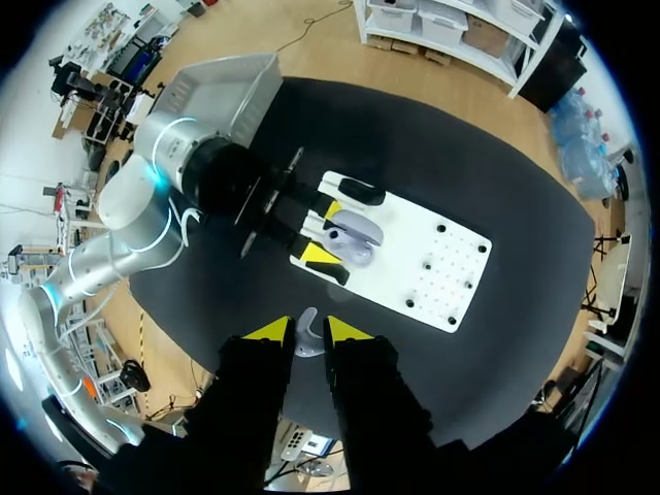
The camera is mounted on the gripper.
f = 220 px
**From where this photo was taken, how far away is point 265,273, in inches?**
14.2 in.

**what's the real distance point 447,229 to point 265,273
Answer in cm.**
30.1 cm.

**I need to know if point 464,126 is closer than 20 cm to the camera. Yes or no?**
No.

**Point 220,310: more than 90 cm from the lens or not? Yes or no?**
No.

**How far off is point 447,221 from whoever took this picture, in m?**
0.285 m.

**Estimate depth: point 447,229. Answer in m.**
0.285 m.

